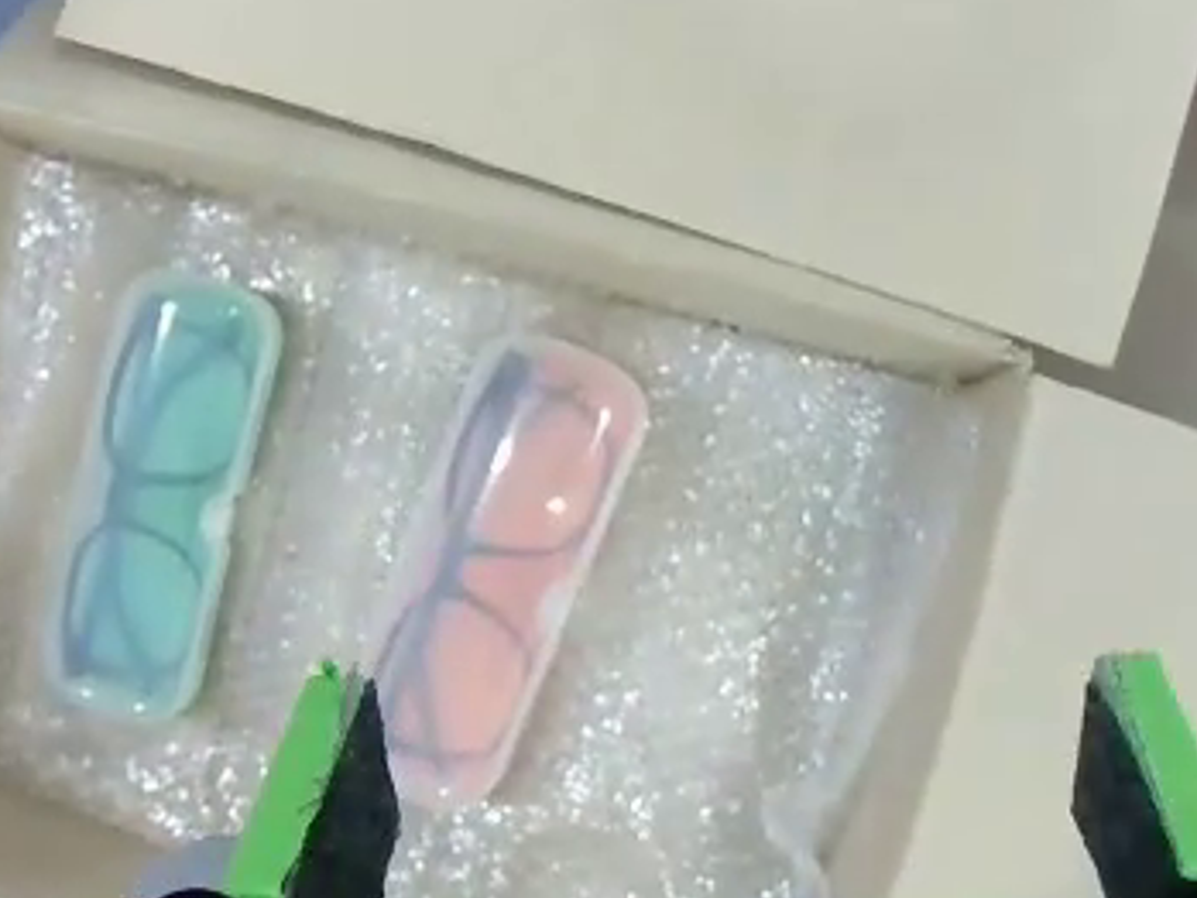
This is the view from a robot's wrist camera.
If the mint-green case located at x=162, y=495 swapped spots with whatever lies at the centre of the frame, would the centre item head right or left? Left.
If the mint-green case located at x=162, y=495 were slid sideways to the nearer side edge of the photo, which edge would it reach, left or right? Left.
